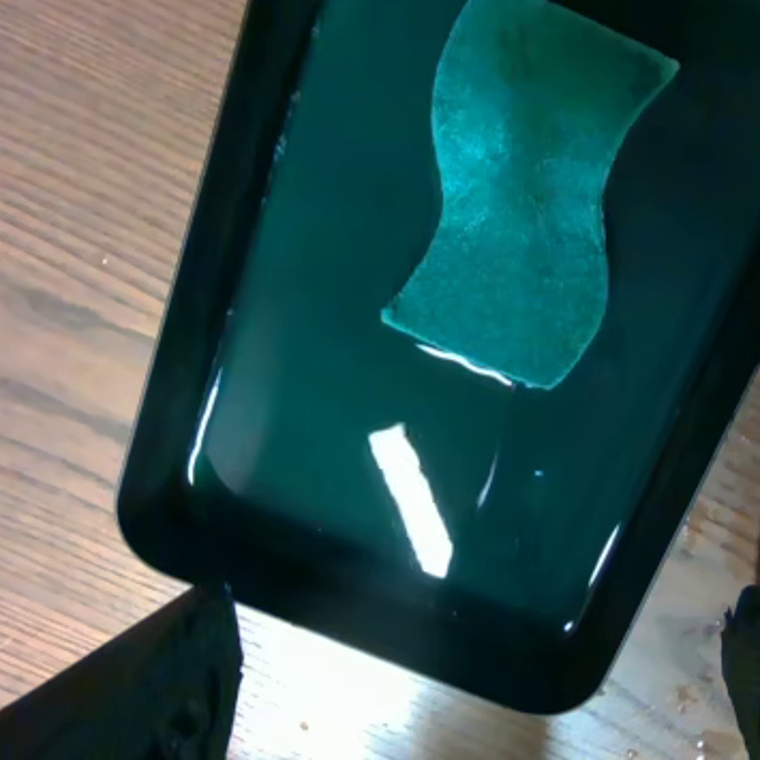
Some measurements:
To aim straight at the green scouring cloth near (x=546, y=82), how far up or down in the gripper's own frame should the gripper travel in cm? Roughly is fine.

A correction of 6 cm up.

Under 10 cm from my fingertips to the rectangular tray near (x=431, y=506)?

No

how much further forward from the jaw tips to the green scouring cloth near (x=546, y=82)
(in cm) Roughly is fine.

17 cm more.

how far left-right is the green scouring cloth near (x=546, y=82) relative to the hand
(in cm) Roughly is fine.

Just about 2 cm right.

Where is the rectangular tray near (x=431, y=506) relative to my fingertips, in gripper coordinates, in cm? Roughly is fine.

Go 2 cm left, 10 cm down and 16 cm forward.

